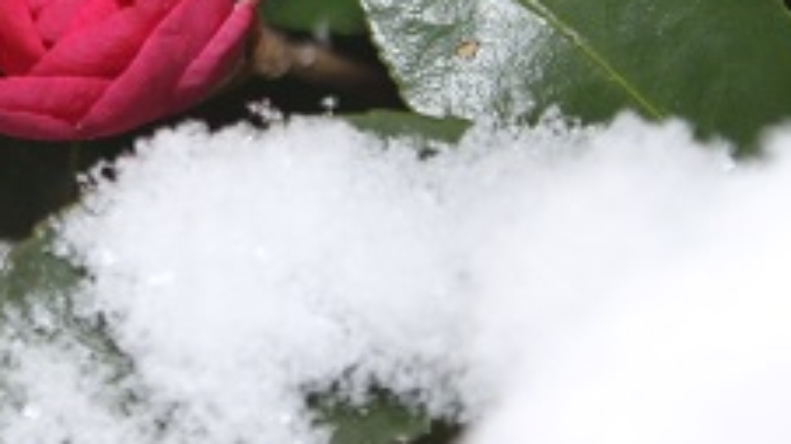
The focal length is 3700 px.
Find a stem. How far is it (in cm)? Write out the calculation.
Pixel: (313, 64)
Edge pixels: (250, 47), (390, 89)
Span in the image = √((390 − 250)² + (89 − 47)²) = 146 px
Physical span ≈ 1.1 cm
Distance = focal length × physical span ÷ span in the image = 3700 × 1.1 ÷ 146 = 27.9 cm
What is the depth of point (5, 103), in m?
0.256
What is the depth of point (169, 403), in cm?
25.7
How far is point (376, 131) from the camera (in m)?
0.263
